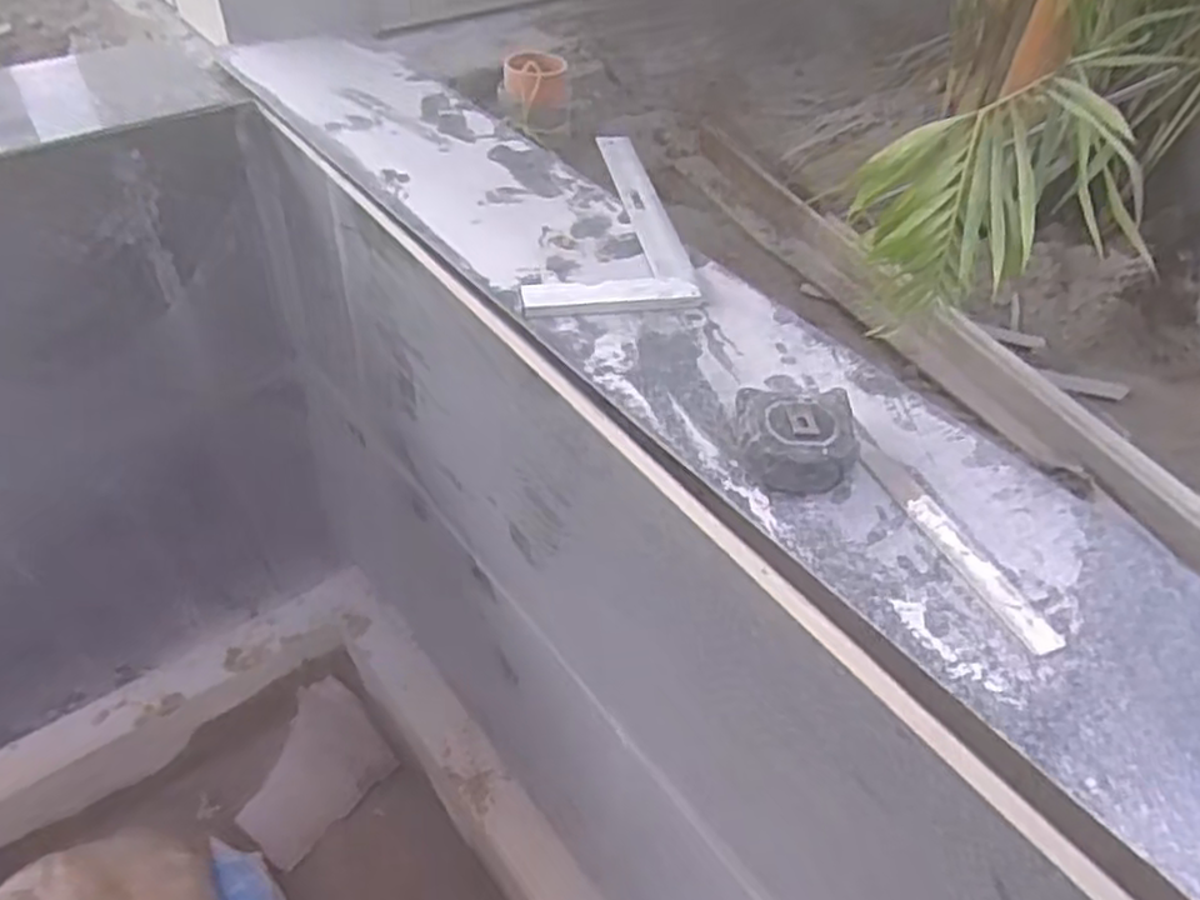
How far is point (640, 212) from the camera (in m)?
0.882
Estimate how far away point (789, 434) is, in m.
0.600
